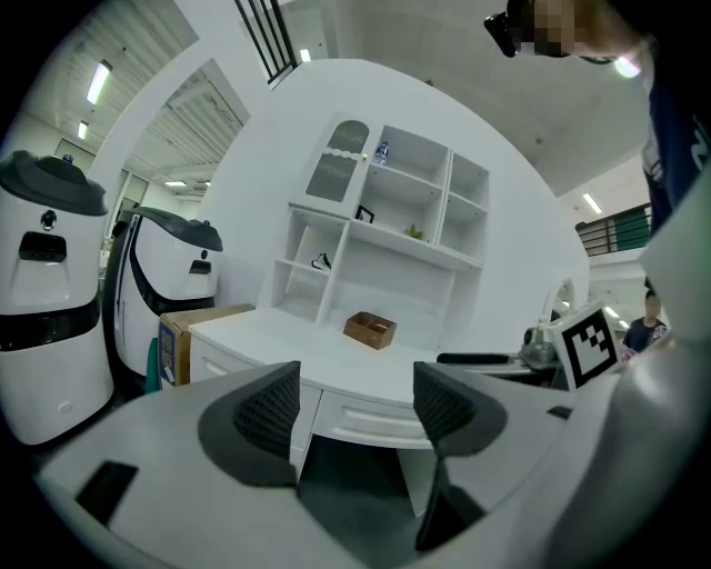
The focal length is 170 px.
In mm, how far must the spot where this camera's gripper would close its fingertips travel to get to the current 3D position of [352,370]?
386

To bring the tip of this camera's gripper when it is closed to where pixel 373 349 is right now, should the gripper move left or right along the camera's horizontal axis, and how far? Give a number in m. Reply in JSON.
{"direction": "right", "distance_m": 0.060}

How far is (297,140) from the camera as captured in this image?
104.6 centimetres

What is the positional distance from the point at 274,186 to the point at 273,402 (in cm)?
136.2

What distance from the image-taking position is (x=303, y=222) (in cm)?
85.6

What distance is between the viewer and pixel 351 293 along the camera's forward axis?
0.980 metres

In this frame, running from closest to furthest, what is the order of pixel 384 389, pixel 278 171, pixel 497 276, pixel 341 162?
pixel 384 389 < pixel 341 162 < pixel 497 276 < pixel 278 171

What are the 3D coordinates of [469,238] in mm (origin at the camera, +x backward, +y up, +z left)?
(-869, 271, -660)

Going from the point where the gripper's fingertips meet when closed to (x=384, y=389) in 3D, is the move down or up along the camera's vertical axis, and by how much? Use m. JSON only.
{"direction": "down", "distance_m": 0.215}

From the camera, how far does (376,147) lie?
0.704 meters

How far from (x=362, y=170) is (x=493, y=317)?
1.209m

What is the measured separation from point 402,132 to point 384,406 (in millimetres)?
1217

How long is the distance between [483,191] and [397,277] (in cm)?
74.3

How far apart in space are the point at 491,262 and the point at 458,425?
127.1 centimetres

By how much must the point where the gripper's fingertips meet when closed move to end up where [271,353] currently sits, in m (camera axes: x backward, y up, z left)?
(-0.276, -0.127, 0.229)

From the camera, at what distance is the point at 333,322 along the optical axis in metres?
0.921

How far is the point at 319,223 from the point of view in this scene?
2.669 feet

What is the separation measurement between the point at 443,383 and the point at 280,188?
1350 millimetres

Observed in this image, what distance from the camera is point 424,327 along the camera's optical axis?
946 mm

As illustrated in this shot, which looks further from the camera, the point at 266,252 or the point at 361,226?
the point at 266,252

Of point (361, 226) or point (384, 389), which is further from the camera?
point (361, 226)

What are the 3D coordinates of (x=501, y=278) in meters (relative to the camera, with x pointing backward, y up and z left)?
(-0.953, 0.040, -0.995)

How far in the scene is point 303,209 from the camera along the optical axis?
69.8 cm

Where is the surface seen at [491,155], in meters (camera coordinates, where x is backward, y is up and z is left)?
(-0.976, 1.091, -1.129)

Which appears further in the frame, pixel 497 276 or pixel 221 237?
pixel 221 237

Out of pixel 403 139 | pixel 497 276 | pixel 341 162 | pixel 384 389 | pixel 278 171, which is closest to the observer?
pixel 384 389

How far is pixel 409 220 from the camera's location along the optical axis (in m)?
0.953
